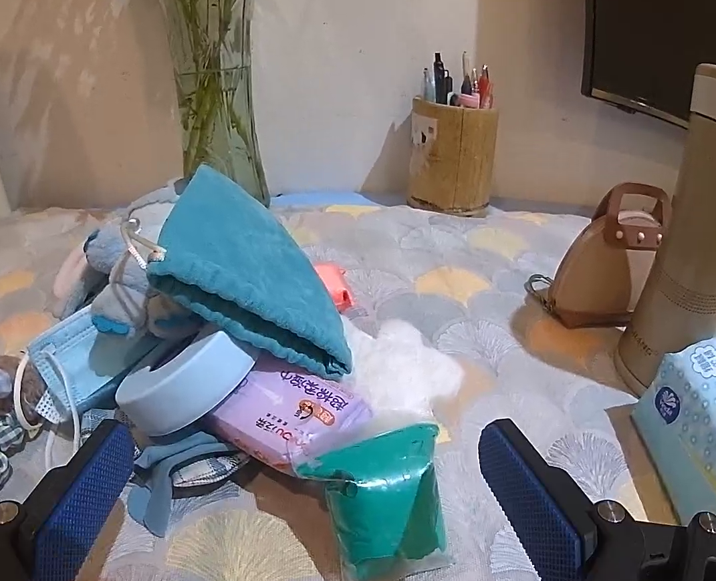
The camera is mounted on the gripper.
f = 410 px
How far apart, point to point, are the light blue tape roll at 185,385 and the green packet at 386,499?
7.8 cm

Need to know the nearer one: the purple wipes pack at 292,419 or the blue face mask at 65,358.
the purple wipes pack

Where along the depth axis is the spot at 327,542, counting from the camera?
14.0 cm

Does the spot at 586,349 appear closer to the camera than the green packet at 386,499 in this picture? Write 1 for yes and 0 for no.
0

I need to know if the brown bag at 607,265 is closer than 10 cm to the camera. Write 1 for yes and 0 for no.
0

